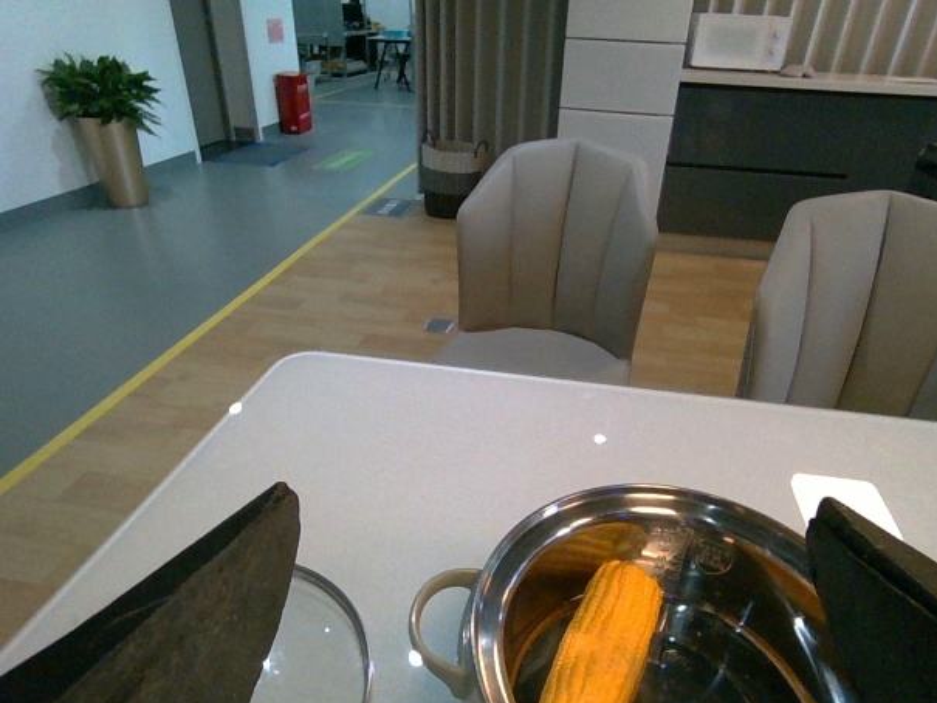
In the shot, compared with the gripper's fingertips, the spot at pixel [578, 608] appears lower.
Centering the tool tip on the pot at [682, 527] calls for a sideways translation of 117 millimetres to the right.
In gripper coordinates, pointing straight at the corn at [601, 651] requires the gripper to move down.
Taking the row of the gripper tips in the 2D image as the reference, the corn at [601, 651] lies below it.
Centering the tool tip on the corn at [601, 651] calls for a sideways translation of 55 millimetres to the right.
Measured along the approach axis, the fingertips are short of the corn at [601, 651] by 160 millimetres.
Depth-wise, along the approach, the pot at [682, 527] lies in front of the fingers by 233 millimetres.
